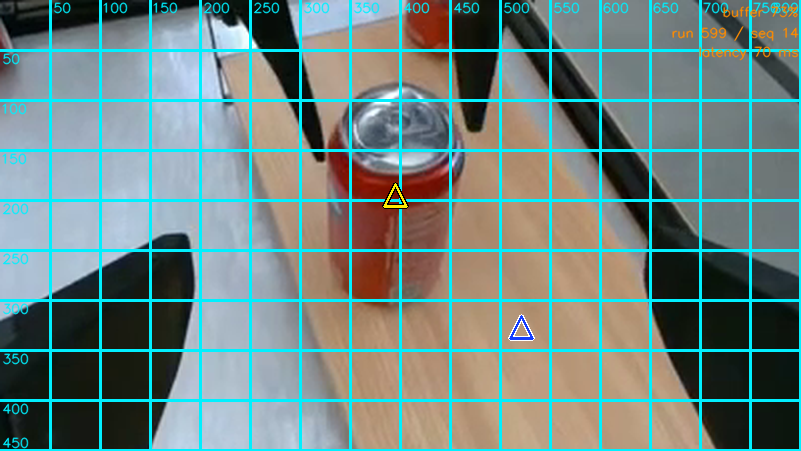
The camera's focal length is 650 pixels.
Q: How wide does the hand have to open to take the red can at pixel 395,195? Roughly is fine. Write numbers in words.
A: Six centimetres
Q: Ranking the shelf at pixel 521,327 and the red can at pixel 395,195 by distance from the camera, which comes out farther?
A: The shelf
